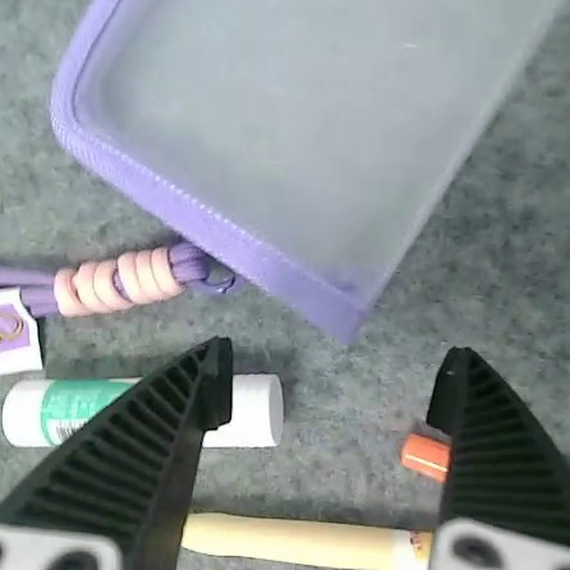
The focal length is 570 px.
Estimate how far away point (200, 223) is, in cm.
18.5
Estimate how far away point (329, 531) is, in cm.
16.5
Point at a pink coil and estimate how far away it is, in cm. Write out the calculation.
Position in the image: (86, 289)
Edge pixels: (111, 260), (123, 310)
Span in pixels = sqrt((123 - 111)**2 + (310 - 260)**2) = 51 px
True span ~ 1.7 cm
Distance = focal length * true span / span in pixels = 570 * 1.7 / 51 = 19.0 cm
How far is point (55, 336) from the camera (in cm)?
19.3
